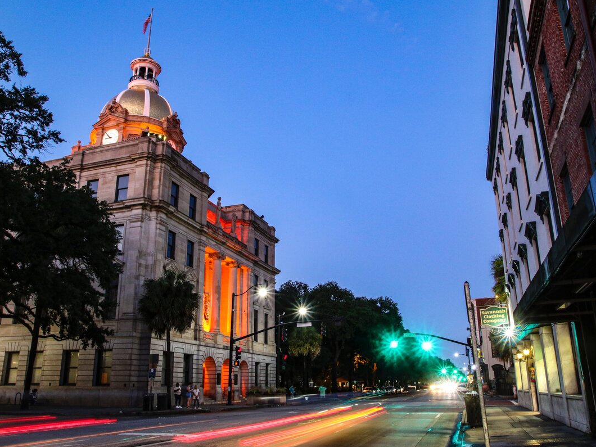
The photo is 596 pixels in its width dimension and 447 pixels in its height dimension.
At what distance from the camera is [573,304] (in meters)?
14.8

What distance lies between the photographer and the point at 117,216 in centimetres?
3983

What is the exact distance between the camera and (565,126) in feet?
48.8

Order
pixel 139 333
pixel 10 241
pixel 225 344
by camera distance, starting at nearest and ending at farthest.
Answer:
pixel 10 241, pixel 139 333, pixel 225 344

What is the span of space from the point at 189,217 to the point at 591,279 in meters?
38.2

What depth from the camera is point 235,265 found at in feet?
175

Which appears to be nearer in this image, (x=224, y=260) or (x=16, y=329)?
(x=16, y=329)

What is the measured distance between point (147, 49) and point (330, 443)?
6397 cm

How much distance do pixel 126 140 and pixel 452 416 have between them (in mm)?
34694

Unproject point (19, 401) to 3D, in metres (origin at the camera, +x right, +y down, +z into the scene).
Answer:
(-21.52, 13.79, 37.34)

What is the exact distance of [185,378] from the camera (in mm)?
41460

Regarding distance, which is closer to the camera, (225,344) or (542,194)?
(542,194)

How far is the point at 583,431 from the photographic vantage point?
53.4 feet

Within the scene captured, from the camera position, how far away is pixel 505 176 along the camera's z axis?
2962 centimetres

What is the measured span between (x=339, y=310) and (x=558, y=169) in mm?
63067

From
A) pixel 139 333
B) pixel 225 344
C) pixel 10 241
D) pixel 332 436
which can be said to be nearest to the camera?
pixel 332 436

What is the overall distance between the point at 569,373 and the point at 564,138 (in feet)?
29.3

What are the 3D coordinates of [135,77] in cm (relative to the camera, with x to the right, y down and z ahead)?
(-2056, -1850, 6111)

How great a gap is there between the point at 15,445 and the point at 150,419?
12.4 meters

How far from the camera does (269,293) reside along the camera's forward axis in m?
59.8

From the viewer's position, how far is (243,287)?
54609 mm

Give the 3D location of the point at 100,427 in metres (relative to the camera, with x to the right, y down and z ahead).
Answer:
(-7.90, 8.16, 19.33)

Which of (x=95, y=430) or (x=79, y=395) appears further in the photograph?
(x=79, y=395)
